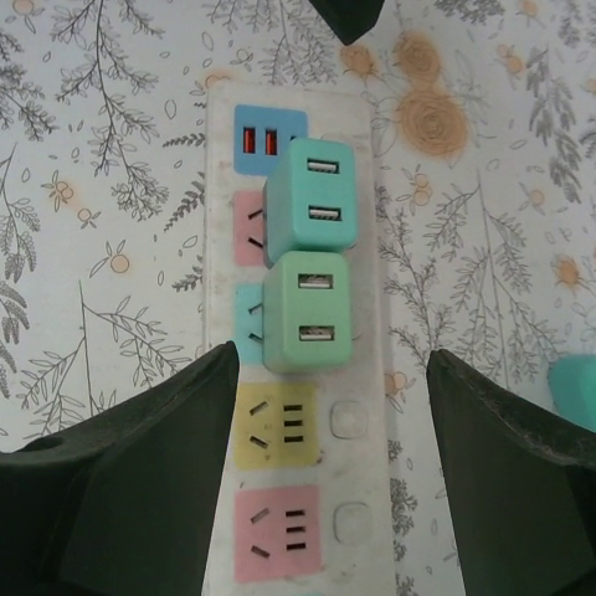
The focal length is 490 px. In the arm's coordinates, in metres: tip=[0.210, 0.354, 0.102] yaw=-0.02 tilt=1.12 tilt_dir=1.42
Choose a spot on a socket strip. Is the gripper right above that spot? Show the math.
Socket strip: at (356, 428)
Where the gripper would land: (320, 363)
Error right in the image ≈ 0.028 m
Error up in the image ≈ -0.022 m
Image right, in the arm's axes = (cos(yaw), sin(yaw)) = (cos(-0.02), sin(-0.02)) = (1.000, -0.020)
Image up, in the arm's axes = (-sin(yaw), cos(yaw)) = (0.020, 1.000)
Move = error right * image right + error up * image up = 0.028 * (1.000, -0.020) + (-0.022) * (0.020, 1.000) = (0.028, -0.023) m
Target = tip + move = (0.210, 0.354) + (0.028, -0.023) = (0.238, 0.331) m
Distance to move = sqrt(0.028^2 + (-0.023)^2) = 0.036 m
Lined up (within 0.02 m)? 0.036 >= 0.02, so no
